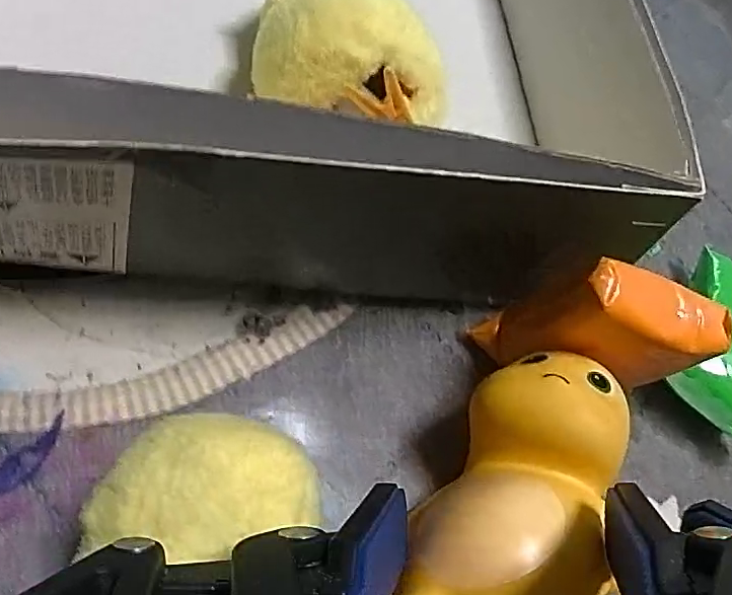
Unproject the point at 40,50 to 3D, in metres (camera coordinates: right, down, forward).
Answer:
(-0.112, -0.082, 0.228)

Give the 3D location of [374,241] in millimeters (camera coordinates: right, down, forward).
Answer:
(2, -14, 189)

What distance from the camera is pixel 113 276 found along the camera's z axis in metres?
0.20

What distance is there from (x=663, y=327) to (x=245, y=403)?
110 millimetres

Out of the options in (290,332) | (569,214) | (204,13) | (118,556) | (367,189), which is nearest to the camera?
(118,556)

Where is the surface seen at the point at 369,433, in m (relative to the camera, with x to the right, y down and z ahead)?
(0.001, 0.037, 0.206)

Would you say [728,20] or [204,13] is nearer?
[204,13]

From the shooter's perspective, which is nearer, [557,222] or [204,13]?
[557,222]

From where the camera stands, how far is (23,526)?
0.16 meters

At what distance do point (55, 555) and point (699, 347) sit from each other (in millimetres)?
169

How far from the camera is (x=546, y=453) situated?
15.7 centimetres

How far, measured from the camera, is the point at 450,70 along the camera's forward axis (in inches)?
11.36

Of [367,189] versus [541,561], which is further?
[367,189]

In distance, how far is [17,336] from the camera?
0.19 metres

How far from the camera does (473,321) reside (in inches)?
9.26

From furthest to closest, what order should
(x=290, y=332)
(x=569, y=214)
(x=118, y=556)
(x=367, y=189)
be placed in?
(x=290, y=332) → (x=569, y=214) → (x=367, y=189) → (x=118, y=556)

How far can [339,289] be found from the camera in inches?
8.42

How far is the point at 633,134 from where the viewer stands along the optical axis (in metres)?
0.23

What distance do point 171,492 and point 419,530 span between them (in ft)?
0.17

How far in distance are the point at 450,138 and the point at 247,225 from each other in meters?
0.05

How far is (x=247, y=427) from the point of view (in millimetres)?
161

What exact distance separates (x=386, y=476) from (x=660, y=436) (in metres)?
0.10

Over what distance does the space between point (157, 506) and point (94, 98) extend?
7.9 centimetres
